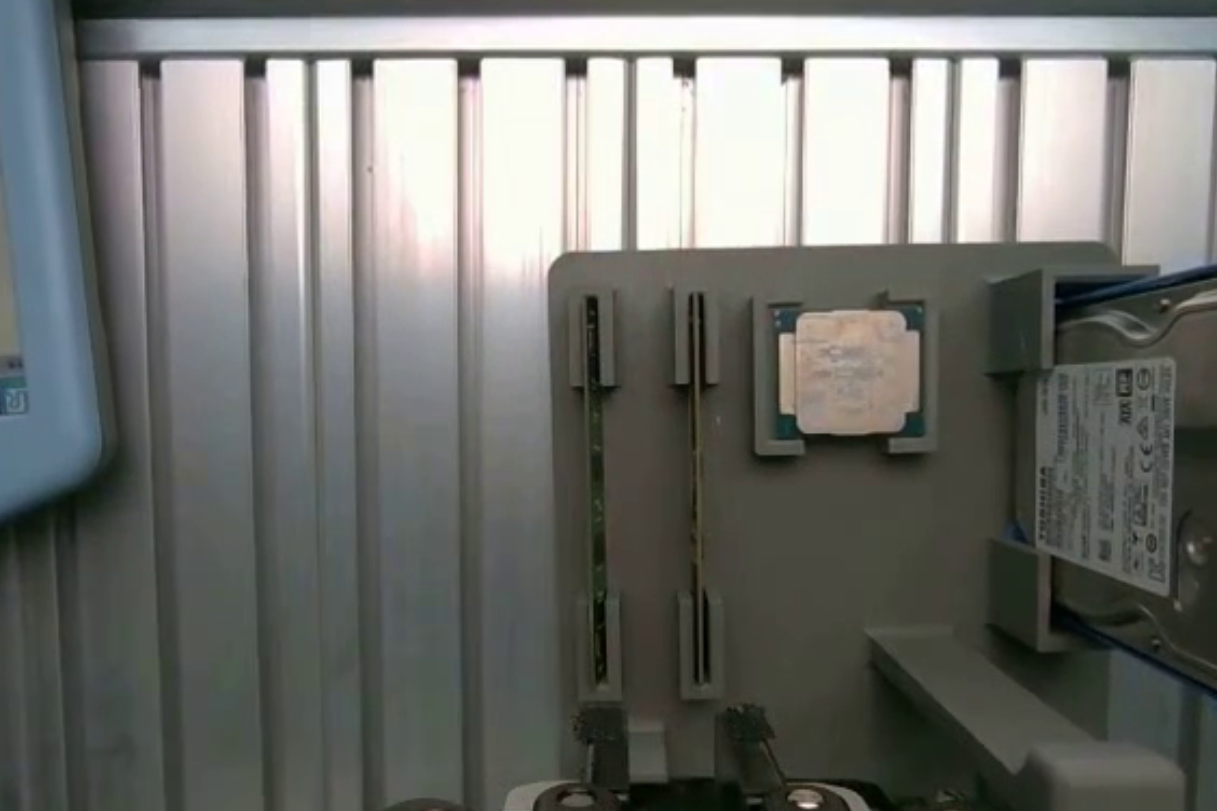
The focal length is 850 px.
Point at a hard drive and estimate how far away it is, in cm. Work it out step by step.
Location: (1174, 402)
Edges: (1171, 287), (1171, 665)
Span in the image = 665 - 287 = 378 px
True span ≈ 9.9 cm
Depth = focal length · true span / span in the image = 850 · 9.9 / 378 = 22.3 cm
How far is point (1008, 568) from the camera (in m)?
0.299
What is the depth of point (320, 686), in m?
0.329
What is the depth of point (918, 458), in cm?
31.1
